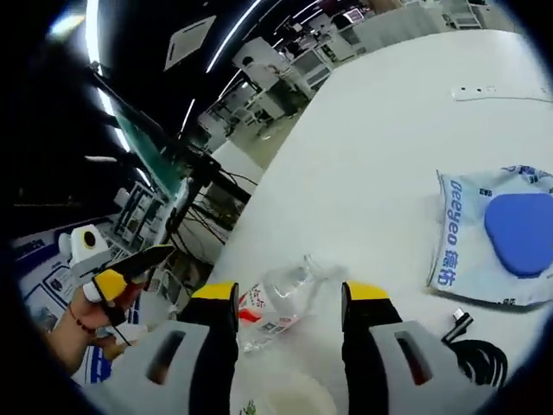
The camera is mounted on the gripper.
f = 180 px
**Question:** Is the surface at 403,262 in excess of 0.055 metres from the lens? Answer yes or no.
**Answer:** yes

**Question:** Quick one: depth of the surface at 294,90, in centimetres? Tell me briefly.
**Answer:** Along the camera's viewing axis, the surface at 294,90 is 309.4 centimetres out.

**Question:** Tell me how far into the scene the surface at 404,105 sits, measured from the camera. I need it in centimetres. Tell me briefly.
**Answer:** Along the camera's viewing axis, the surface at 404,105 is 24.1 centimetres out.

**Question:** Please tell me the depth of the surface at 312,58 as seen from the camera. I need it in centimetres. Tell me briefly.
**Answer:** The distance from the camera to the surface at 312,58 is 196.0 centimetres.

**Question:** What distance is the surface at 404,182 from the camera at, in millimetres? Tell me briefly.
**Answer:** Measured from the camera, the surface at 404,182 is 177 millimetres away.

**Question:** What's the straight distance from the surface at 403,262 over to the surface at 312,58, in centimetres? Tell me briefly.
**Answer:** Measured in 3D, the distance from the surface at 403,262 to the surface at 312,58 is 277.1 centimetres.

